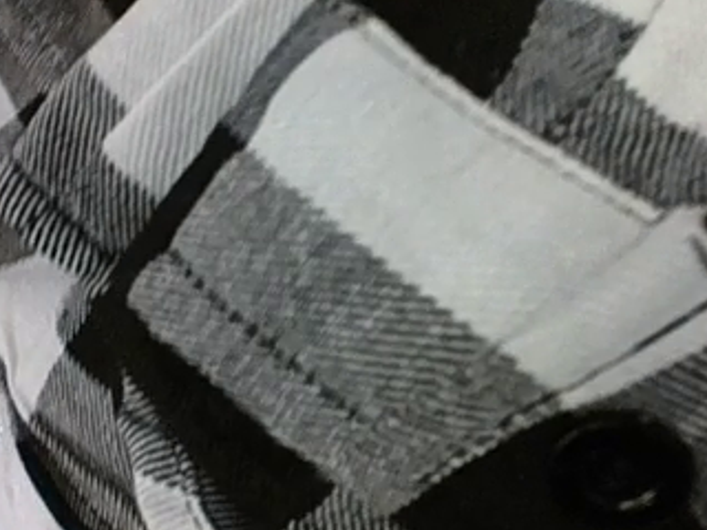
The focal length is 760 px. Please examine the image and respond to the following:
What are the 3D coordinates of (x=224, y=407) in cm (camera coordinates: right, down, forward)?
(-1.6, 1.7, 9.0)

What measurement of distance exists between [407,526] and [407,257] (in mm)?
29

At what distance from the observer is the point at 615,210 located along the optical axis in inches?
2.70

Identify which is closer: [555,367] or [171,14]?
[555,367]

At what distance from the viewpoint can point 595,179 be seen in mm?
70

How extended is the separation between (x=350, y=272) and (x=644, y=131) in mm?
34

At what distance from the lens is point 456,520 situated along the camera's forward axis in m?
0.08

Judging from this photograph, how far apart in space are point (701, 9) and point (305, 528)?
0.07 meters

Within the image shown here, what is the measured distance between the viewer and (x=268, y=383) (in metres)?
0.09

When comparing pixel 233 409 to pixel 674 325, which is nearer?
pixel 674 325

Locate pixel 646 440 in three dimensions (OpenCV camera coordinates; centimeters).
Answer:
(2.7, 1.7, 6.7)

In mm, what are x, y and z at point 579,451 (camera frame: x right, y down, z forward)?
(21, 18, 69)

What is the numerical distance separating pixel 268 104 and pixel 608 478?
0.06 metres

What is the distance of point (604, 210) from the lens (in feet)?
0.23

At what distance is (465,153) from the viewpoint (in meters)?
0.08

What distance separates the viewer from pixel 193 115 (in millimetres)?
93

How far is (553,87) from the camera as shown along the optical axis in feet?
0.23

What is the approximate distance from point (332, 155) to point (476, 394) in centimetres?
3.0

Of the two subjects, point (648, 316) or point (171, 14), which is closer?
point (648, 316)

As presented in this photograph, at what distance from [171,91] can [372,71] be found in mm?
28

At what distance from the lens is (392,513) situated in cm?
8.1
